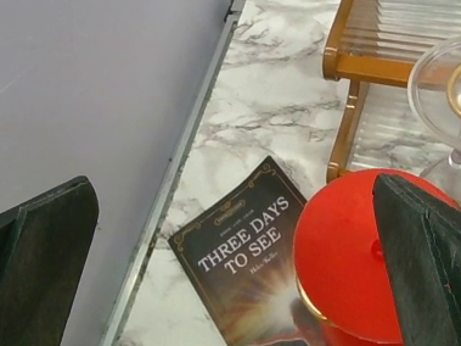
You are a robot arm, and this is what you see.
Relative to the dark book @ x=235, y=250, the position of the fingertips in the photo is higher.
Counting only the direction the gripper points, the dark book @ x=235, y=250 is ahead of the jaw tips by 0.133 m.
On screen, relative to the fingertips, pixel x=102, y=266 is lower.
